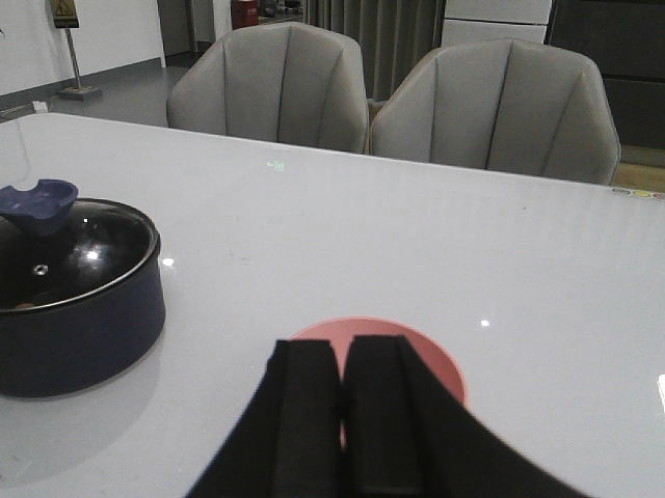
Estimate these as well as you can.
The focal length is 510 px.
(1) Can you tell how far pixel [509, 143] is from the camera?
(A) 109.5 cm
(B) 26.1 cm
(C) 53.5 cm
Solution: (A) 109.5 cm
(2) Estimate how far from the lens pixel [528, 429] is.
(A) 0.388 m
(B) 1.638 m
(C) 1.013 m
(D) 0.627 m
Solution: (A) 0.388 m
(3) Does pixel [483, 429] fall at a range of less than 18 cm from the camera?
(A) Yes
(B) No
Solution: (A) Yes
